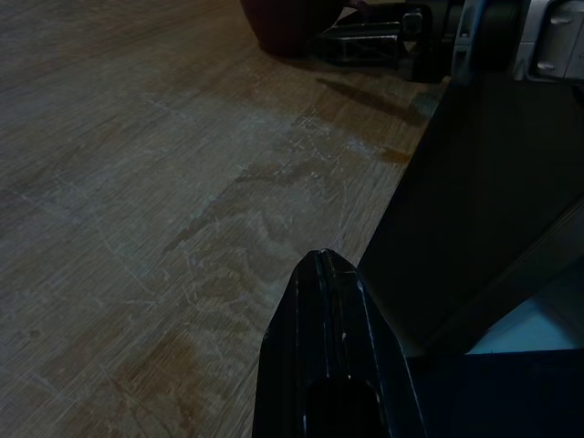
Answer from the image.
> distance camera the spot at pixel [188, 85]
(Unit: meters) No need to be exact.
0.27 m
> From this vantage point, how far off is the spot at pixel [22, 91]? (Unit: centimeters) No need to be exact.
24 cm
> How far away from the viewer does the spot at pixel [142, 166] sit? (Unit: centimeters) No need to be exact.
21 cm
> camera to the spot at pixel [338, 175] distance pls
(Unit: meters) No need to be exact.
0.23 m
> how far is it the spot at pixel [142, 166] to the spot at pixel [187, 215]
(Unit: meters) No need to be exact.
0.05 m
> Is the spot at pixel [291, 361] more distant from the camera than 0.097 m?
nope
